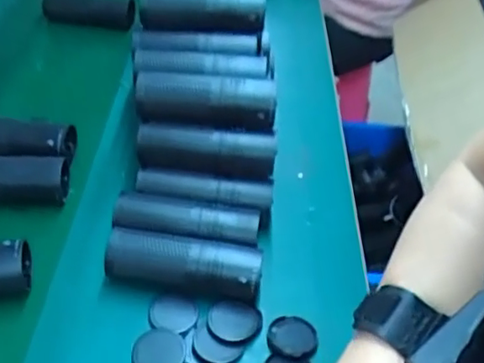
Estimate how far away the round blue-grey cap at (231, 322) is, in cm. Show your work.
Edges: (207, 321), (262, 321)
Actual span ≈ 5.5 cm
Apparent span = 262 - 207 = 55 px
Focal length ≈ 580 px
Depth = focal length * actual span / apparent span = 580 * 5.5 / 55 = 58.0 cm
